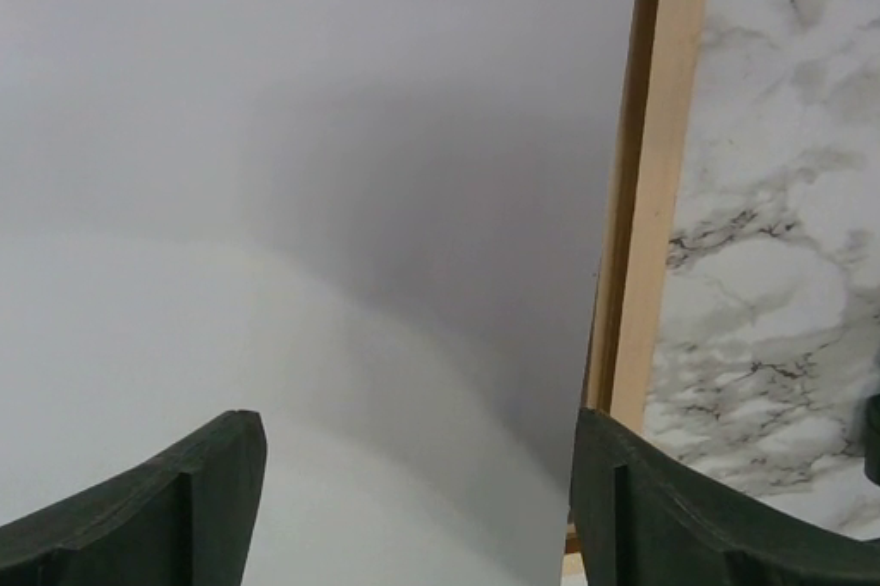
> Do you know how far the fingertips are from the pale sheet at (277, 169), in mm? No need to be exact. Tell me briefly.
approx 111 millimetres
